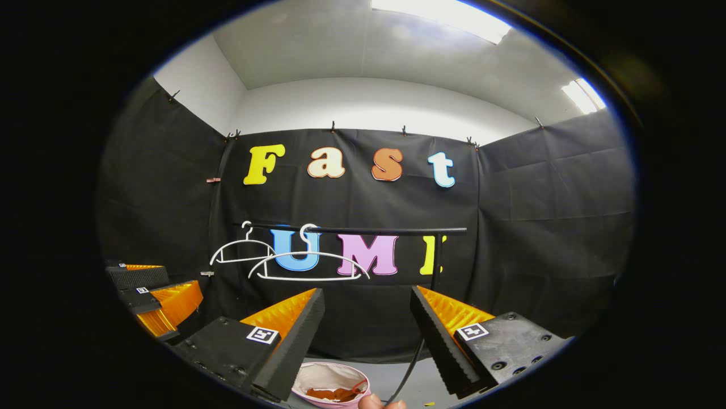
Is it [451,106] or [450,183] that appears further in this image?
[451,106]

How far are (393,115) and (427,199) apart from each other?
1062 mm

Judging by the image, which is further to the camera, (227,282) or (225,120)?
(225,120)

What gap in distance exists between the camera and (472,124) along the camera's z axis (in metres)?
1.559

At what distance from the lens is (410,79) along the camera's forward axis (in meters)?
1.646

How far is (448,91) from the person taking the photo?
1670 mm

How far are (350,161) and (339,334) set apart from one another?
126.6 centimetres

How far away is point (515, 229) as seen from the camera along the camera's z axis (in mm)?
818

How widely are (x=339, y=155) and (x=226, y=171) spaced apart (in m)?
0.851

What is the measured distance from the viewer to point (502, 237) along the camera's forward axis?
0.891 metres

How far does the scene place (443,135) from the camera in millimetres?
1227

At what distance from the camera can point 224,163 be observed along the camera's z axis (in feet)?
3.328

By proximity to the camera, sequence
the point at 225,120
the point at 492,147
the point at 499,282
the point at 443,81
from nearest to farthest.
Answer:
the point at 499,282, the point at 492,147, the point at 225,120, the point at 443,81

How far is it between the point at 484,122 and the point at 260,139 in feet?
7.593

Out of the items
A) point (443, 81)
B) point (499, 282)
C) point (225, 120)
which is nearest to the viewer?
point (499, 282)

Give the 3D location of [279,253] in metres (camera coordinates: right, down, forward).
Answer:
(-0.506, 0.296, 0.967)

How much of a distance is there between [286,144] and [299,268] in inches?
36.24

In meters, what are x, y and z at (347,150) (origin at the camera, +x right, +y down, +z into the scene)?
(-0.114, -0.434, 1.129)

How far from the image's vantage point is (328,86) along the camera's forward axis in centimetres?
157.7

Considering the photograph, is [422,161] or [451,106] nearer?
[422,161]

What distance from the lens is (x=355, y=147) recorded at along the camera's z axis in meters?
1.139

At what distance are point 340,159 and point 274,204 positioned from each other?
1.718ft

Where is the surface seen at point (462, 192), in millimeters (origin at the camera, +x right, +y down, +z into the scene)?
(658, -132, 1097)
